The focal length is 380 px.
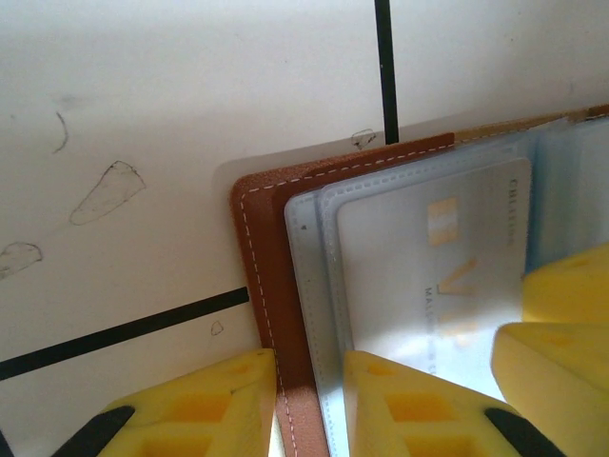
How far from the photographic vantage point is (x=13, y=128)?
64 mm

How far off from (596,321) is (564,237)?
0.081 feet

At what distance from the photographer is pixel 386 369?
0.255 feet

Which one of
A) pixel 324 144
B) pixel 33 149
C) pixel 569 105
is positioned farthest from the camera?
pixel 569 105

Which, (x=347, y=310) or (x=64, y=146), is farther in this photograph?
(x=347, y=310)

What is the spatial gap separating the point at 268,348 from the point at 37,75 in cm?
7.1

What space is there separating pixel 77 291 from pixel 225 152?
41 millimetres

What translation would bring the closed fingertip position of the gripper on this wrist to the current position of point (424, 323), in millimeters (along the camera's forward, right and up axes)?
(3, 30, 10)

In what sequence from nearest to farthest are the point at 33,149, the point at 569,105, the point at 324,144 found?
the point at 33,149
the point at 324,144
the point at 569,105

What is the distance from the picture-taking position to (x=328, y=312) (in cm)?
8.9

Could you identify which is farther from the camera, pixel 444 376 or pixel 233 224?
pixel 444 376

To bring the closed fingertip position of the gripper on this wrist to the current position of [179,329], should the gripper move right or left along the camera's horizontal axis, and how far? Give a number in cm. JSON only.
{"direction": "left", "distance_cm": 2.9}

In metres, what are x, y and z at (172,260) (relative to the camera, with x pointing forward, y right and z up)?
(0.080, -0.028, -0.006)

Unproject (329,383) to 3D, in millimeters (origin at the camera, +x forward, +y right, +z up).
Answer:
(96, 7, -39)

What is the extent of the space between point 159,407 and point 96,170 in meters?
0.045

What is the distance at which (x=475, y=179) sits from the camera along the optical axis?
90mm

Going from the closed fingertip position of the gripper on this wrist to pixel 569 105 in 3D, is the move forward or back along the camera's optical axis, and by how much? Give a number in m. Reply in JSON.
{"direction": "forward", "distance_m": 0.019}

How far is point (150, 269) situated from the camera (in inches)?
3.11

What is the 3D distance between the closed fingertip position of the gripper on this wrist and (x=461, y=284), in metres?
0.045

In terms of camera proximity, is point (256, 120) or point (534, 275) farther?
point (534, 275)

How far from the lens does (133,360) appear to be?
0.271 feet

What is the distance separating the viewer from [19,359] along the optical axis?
7.4 cm

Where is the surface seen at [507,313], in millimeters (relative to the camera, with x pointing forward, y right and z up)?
(106, 58, -23)

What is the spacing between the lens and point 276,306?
87mm

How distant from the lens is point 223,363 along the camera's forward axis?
0.081m

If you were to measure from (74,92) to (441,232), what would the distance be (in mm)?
82

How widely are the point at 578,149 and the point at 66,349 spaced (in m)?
0.135
